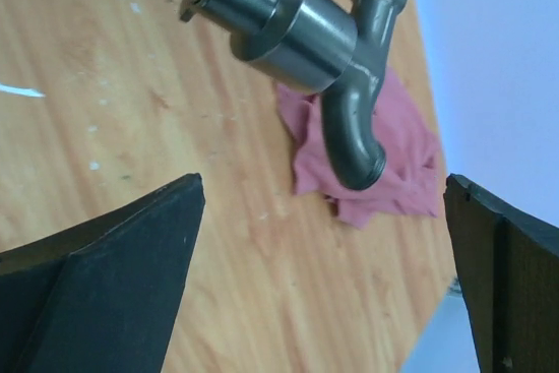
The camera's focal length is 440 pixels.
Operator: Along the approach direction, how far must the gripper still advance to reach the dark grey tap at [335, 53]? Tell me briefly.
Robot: Approx. 0.014 m.
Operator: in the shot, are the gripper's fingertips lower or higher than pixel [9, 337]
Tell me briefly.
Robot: The gripper's fingertips are higher in the shot.
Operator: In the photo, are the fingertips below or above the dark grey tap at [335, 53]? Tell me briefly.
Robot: In the photo, the fingertips are below the dark grey tap at [335, 53].
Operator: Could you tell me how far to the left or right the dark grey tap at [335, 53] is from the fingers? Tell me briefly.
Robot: 0.005 m to the right.
